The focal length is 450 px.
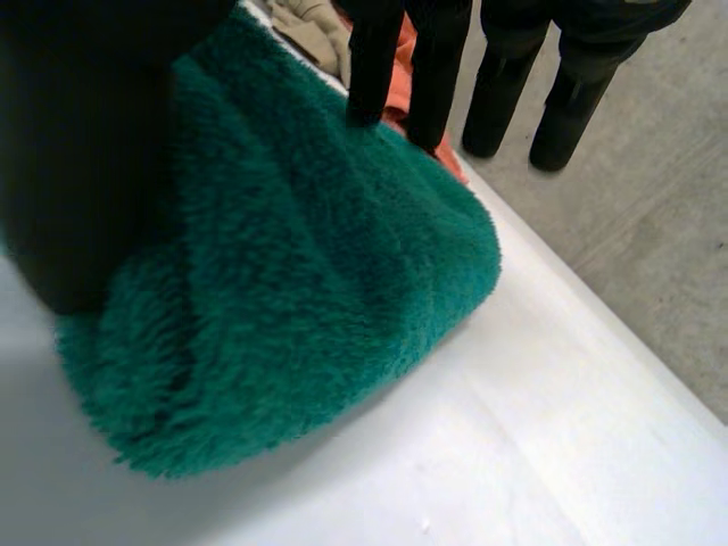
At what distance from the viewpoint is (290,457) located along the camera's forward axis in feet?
0.357

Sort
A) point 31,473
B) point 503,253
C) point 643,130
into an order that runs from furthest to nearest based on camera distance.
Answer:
point 643,130 > point 503,253 > point 31,473

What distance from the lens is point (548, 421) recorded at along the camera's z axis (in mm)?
216

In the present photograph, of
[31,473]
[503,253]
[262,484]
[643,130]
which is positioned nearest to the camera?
[31,473]

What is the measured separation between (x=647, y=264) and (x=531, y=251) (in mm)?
213

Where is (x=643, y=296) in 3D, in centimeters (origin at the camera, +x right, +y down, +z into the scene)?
(39.5, 3.8, 62.0)

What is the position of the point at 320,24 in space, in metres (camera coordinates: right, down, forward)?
(-0.045, -0.277, 0.505)

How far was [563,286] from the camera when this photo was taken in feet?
1.681

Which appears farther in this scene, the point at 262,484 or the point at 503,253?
the point at 503,253

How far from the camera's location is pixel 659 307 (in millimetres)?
608

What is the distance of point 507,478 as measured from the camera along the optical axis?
0.525 ft

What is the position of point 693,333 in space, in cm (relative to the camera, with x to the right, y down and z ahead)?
(43.8, 8.5, 58.3)

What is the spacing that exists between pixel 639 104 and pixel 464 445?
0.672 m

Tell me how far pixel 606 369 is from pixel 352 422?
1.008ft

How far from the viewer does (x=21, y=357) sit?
0.295ft

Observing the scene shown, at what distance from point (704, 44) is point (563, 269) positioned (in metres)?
0.348

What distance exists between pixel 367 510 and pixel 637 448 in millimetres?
234

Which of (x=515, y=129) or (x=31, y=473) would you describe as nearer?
(x=31, y=473)

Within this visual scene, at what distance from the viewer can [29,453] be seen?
0.263 feet

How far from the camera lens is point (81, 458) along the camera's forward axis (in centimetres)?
8.3

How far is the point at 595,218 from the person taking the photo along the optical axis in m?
0.665

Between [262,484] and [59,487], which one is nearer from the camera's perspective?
[59,487]

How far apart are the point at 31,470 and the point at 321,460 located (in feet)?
0.199
